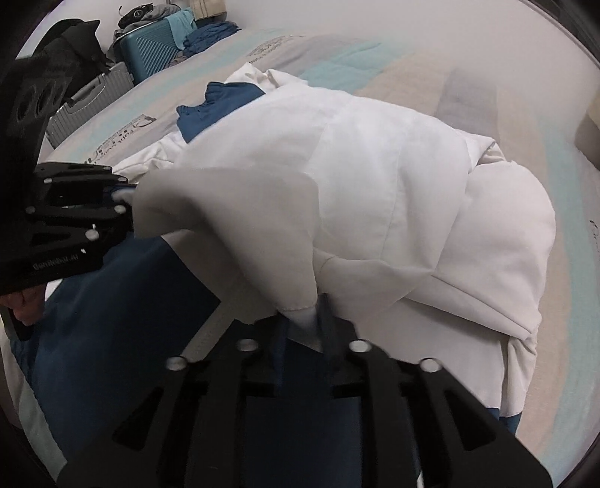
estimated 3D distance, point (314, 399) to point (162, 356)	11 centimetres
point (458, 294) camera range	11 centimetres
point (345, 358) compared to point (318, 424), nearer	point (345, 358)
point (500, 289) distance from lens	10 centimetres
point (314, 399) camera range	11 centimetres
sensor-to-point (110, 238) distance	12 centimetres
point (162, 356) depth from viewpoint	13 centimetres
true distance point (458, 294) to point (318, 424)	11 centimetres
